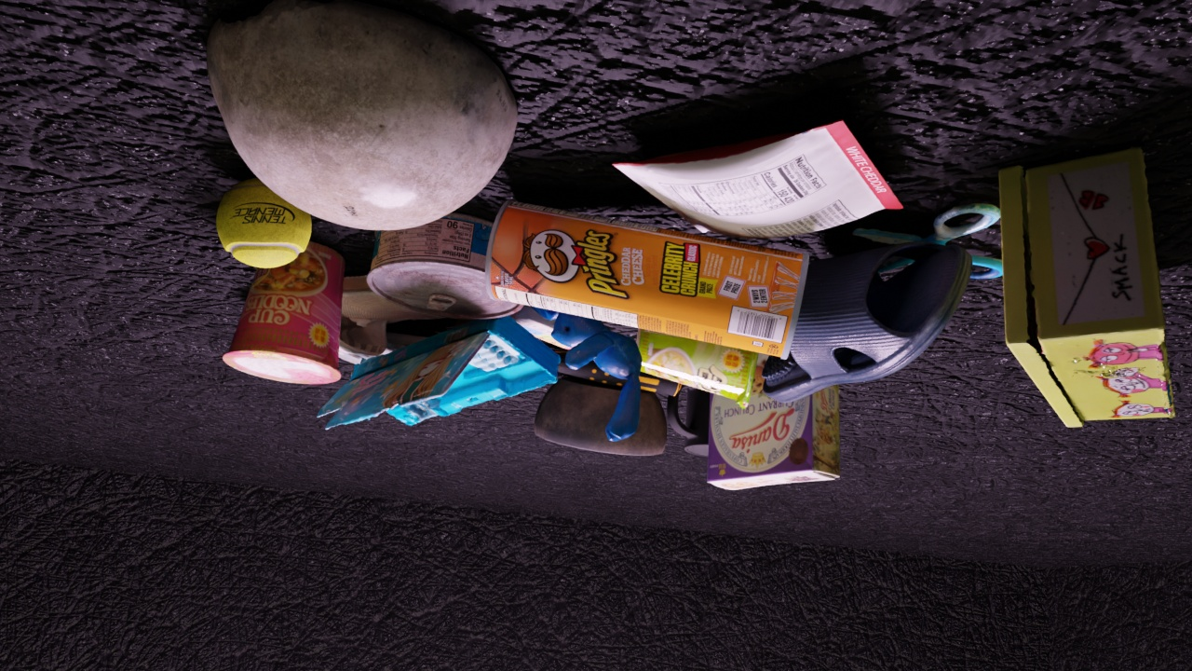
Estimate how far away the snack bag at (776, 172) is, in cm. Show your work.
Endpoints: (614, 165), (902, 207)
Physical span ≈ 18.5 cm
Apparent span = √((902 - 614)² + (207 - 165)²) = 291 px
Focal length ≈ 850 px
Distance = focal length × physical span / apparent span = 850 × 18.5 / 291 = 54.0 cm
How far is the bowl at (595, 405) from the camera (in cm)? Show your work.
Endpoints: (537, 409), (666, 431)
Physical span ≈ 15.9 cm
Apparent span = √((666 - 537)² + (431 - 409)²) = 131 px
Distance = focal length × physical span / apparent span = 850 × 15.9 / 131 = 103.2 cm
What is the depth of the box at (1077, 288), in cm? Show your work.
Endpoints: (1067, 161), (1095, 421)
Physical span ≈ 17.6 cm
Apparent span = √((1095 - 1067)² + (421 - 161)²) = 262 px
Distance = focal length × physical span / apparent span = 850 × 17.6 / 262 = 57.1 cm
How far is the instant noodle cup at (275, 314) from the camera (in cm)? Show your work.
Endpoints: (311, 242), (311, 385)
Physical span ≈ 12.5 cm
Apparent span = 385 - 242 = 143 px
Distance = focal length × physical span / apparent span = 850 × 12.5 / 143 = 74.3 cm
